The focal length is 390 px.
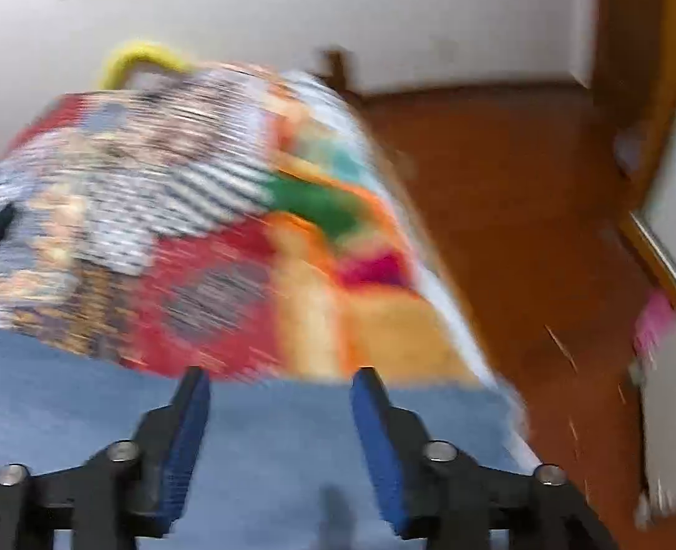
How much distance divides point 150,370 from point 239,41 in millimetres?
1436

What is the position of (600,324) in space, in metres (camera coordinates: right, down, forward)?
(0.737, 0.127, 0.881)

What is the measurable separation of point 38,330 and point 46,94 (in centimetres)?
151.3

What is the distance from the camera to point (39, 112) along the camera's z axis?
120.1 centimetres

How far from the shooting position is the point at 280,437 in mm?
236

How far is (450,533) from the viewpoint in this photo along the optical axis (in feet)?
0.180

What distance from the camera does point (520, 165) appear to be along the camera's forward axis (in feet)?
4.325

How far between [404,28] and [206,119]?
1.335m

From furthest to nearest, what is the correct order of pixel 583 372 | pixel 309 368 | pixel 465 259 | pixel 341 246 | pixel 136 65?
pixel 136 65 > pixel 465 259 > pixel 583 372 > pixel 341 246 > pixel 309 368

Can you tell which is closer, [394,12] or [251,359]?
[251,359]

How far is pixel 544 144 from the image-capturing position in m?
1.406

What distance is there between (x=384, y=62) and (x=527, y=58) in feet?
2.712

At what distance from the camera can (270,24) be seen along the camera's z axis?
128.5 centimetres

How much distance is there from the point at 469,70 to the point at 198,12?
1.263 m

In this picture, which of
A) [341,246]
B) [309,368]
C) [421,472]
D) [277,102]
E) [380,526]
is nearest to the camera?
[421,472]

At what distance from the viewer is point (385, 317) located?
0.332 m

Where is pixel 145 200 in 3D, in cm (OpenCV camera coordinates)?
(-24.6, -9.8, 44.9)

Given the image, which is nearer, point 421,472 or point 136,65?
point 421,472

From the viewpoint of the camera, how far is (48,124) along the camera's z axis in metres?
0.642

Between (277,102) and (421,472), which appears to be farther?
(277,102)

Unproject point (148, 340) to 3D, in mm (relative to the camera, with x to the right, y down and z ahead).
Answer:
(-184, 65, 342)

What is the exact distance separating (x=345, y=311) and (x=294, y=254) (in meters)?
0.092

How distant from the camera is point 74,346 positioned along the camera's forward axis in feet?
0.992
